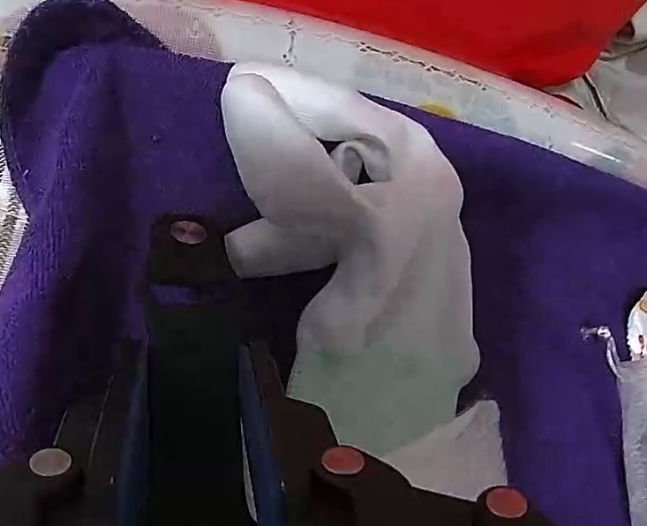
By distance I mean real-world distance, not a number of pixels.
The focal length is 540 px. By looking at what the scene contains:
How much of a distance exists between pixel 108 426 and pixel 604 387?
0.22 m

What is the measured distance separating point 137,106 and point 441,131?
108mm

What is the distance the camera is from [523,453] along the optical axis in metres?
0.19

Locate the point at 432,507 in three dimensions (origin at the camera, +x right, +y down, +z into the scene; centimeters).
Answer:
(1.9, 3.8, 7.8)

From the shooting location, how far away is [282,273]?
6.61 inches

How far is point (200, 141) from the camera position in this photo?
15.8cm

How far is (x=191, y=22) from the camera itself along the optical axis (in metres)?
0.16

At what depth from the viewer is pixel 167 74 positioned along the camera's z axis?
0.498 feet

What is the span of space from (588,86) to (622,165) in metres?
0.13

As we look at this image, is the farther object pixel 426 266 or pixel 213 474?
pixel 426 266

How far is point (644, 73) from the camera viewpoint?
29.7 cm

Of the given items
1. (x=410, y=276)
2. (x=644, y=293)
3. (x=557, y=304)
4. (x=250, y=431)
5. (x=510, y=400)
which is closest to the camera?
(x=250, y=431)

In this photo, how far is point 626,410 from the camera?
210 mm

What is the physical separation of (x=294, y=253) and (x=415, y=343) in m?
0.04

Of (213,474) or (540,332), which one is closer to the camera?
(213,474)

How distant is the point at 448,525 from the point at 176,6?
169 millimetres

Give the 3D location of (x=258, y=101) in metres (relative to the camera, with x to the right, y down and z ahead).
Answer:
(-0.016, -0.042, 0.137)

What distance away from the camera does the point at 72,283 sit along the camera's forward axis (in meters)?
0.12

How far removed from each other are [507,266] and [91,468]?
0.610ft

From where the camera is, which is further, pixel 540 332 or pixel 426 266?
pixel 540 332

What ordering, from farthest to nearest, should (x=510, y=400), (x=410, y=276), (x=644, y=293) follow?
(x=644, y=293) > (x=510, y=400) > (x=410, y=276)

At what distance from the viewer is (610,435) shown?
0.701 ft

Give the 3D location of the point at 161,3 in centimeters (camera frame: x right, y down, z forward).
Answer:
(-5.2, -8.7, 16.2)
